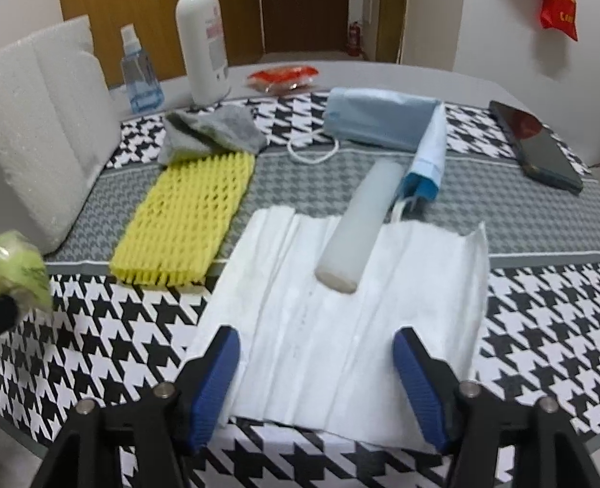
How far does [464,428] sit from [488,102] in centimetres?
41.8

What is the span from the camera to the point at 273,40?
9.894 feet

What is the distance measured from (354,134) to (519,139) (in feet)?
0.587

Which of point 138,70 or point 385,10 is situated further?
point 385,10

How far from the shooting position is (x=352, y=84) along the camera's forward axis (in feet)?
1.063

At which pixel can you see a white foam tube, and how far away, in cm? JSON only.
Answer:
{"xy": [363, 222], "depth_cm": 15.8}

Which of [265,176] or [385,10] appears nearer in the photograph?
[265,176]

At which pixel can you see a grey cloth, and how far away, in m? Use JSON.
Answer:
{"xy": [215, 130], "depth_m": 0.197}

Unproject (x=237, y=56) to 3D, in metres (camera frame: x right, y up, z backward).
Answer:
(-0.562, 1.616, -2.132)

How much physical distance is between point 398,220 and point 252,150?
122 mm

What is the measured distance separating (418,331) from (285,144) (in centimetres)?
17.8

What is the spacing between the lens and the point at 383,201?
0.169 m

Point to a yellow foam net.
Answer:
[191,222]

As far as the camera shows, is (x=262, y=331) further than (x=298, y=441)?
Yes

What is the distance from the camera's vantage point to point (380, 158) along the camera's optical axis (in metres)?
0.214

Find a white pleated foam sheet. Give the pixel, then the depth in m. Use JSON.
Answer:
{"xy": [356, 298], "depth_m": 0.136}

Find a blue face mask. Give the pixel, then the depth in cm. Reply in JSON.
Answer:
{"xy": [378, 121], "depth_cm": 20.8}

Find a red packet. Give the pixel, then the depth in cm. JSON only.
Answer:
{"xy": [284, 75], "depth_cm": 29.4}

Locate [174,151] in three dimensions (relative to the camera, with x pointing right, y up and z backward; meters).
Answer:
(-0.091, 0.067, -0.192)

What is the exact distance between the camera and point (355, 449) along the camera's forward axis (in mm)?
94

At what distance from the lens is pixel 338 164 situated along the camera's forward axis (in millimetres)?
209

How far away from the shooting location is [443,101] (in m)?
0.299

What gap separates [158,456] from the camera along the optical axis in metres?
0.049
